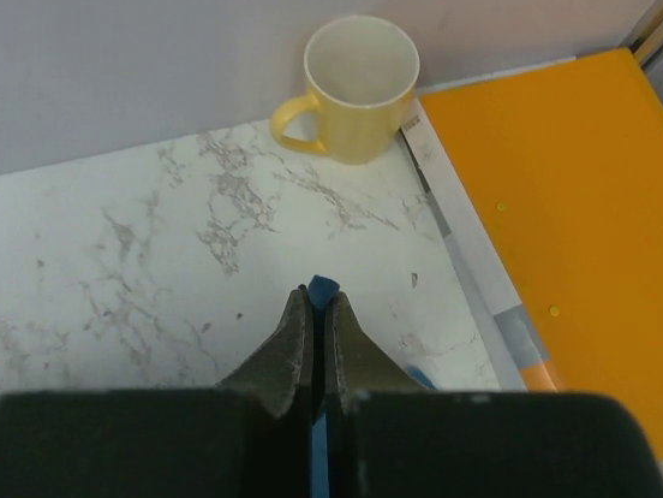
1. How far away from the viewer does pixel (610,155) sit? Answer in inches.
About 16 in.
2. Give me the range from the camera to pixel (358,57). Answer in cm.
It's roughly 36 cm from the lens.
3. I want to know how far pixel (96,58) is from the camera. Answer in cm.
Estimated at 31 cm.
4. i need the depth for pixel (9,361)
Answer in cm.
Approximately 35 cm.
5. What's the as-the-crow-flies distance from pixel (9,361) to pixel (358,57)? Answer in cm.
Just about 35 cm.
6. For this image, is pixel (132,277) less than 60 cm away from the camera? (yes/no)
Yes.
